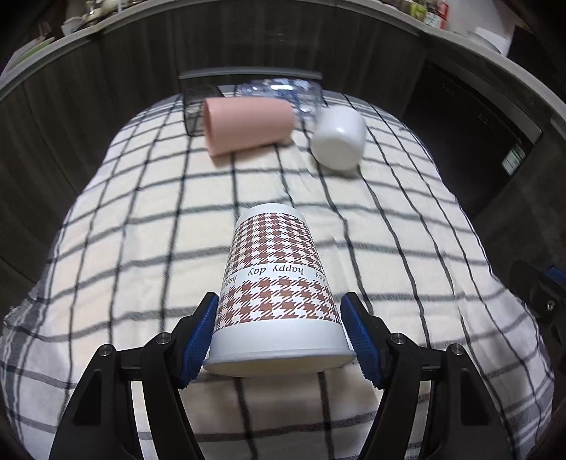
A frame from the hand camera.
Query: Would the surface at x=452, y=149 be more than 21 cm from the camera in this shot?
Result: Yes
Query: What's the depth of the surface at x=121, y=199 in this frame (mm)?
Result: Depth: 203 mm.
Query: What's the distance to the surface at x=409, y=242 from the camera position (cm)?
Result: The camera is 20.6 cm from the surface at x=409, y=242.
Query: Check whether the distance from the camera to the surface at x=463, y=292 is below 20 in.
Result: Yes
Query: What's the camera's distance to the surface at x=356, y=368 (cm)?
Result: Around 13.9 cm.
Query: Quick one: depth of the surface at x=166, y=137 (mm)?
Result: The depth is 270 mm.
